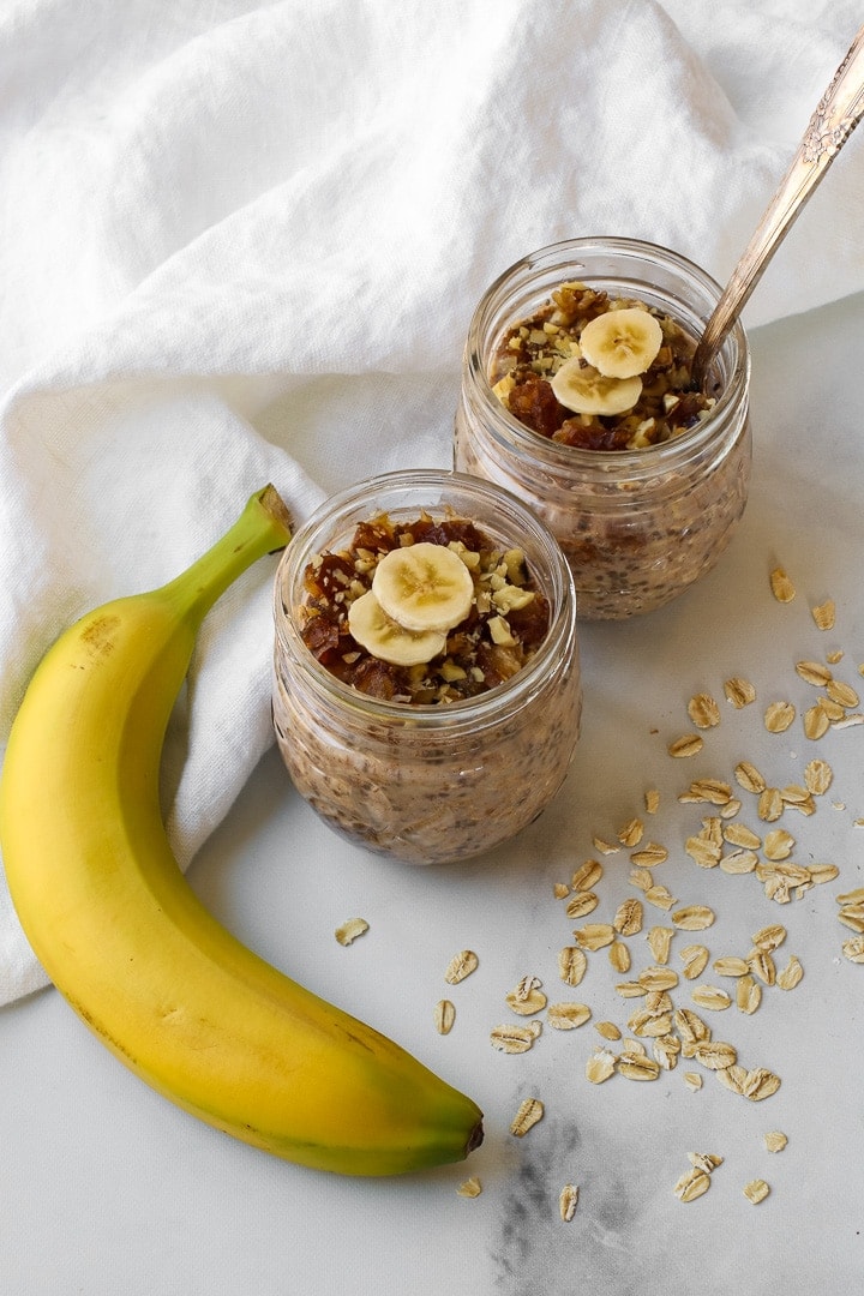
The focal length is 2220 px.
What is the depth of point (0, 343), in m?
0.653
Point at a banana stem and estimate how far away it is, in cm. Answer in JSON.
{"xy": [231, 555], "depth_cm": 60.1}
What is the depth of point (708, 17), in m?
0.682
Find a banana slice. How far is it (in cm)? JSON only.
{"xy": [424, 587], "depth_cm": 53.6}
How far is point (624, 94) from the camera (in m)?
0.647
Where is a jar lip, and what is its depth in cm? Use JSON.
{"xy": [462, 707], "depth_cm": 52.1}
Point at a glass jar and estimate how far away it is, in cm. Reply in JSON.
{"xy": [429, 745], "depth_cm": 53.2}
